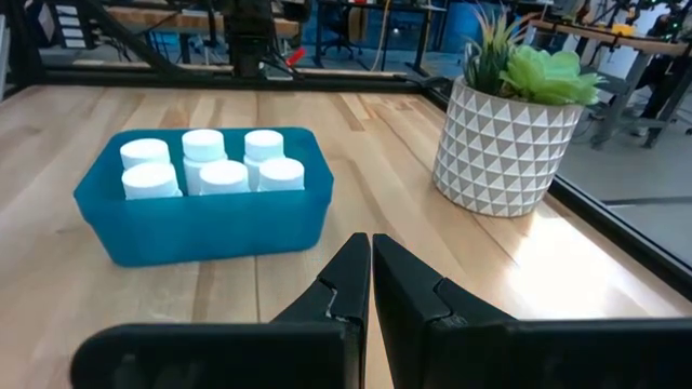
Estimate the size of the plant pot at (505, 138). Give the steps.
Physical size ≈ 12.0 cm
Edges: (441, 138), (557, 166)
Size in pixels = √((557 - 441)² + (166 - 138)²) = 119 px
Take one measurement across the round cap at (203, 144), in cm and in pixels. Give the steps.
Physical size ≈ 3.5 cm
Edges: (182, 147), (223, 143)
Size in pixels = √((223 - 182)² + (147 - 143)²) = 41 px
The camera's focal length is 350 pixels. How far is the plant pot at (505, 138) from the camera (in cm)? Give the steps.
Depth = focal length × physical size / size in pixels = 350 × 12.0 / 119 = 35.3 cm
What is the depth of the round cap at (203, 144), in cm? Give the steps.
Depth = focal length × physical size / size in pixels = 350 × 3.5 / 41 = 29.9 cm
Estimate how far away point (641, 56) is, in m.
2.880
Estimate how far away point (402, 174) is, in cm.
45.2
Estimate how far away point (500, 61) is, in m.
0.347
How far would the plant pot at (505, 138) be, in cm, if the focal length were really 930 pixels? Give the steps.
Depth = focal length × physical size / size in pixels = 930 × 12.0 / 119 = 93.8 cm
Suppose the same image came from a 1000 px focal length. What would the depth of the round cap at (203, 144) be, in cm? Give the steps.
Depth = focal length × physical size / size in pixels = 1000 × 3.5 / 41 = 85.4 cm
